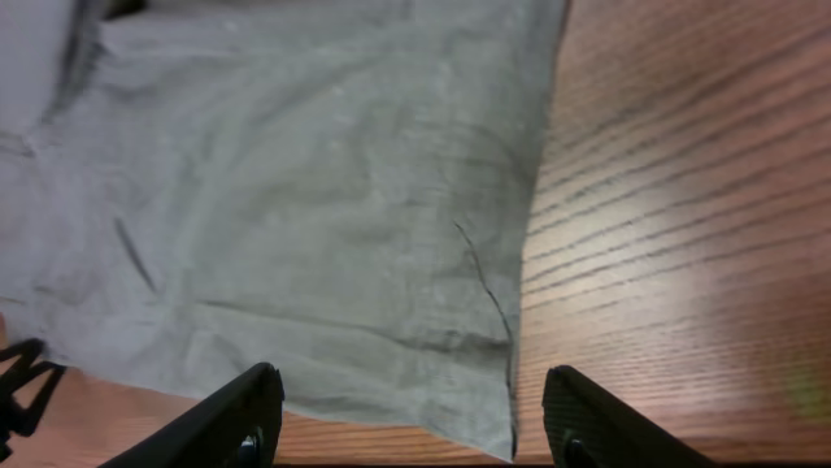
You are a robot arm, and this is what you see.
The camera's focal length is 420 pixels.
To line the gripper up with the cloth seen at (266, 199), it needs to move eight centimetres to the left.
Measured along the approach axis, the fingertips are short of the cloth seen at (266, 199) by fifteen centimetres.
